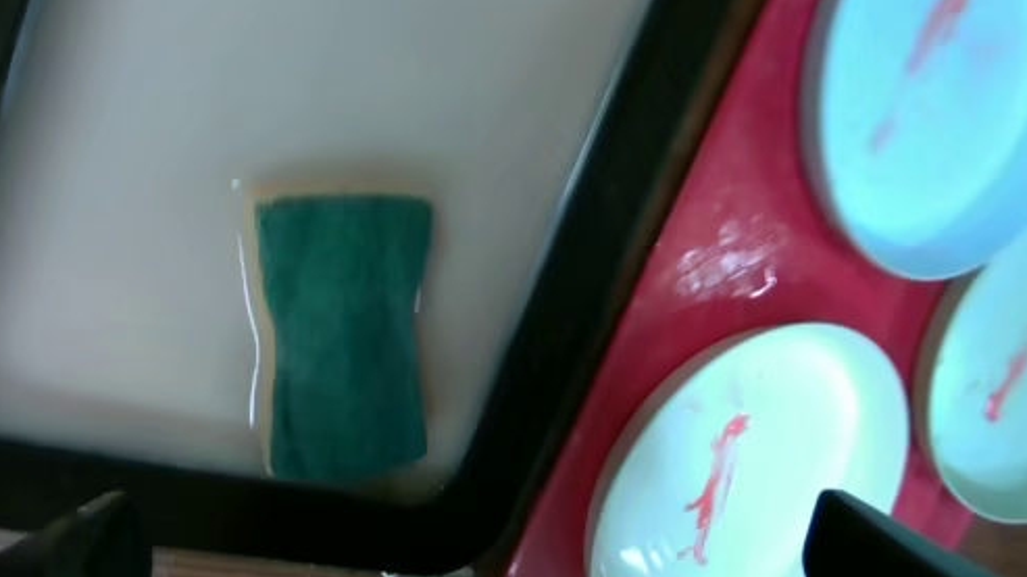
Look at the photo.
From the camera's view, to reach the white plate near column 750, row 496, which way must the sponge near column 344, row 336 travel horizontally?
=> Right.
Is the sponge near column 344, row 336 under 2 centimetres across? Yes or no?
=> No.
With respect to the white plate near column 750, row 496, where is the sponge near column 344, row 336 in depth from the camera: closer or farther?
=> Closer.
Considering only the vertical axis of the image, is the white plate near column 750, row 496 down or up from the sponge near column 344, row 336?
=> Down.
